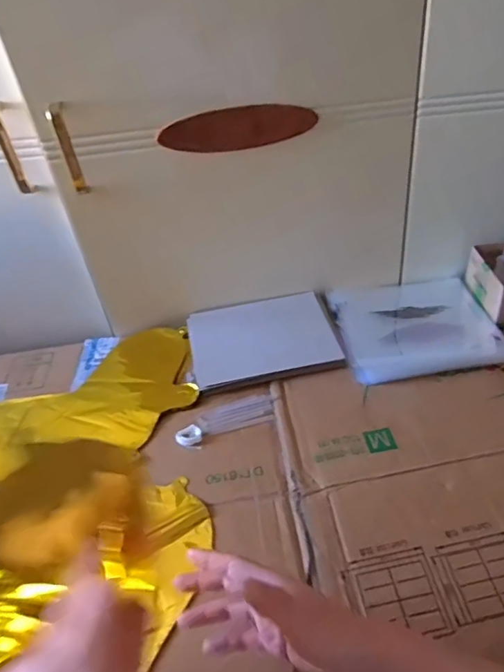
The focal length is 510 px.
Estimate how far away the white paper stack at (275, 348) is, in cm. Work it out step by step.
Endpoints: (191, 362), (338, 333)
Actual size ≈ 20.9 cm
Apparent size = sqrt((338 - 191)^2 + (362 - 333)^2) = 150 px
Depth = focal length * actual size / apparent size = 510 * 20.9 / 150 = 71.1 cm
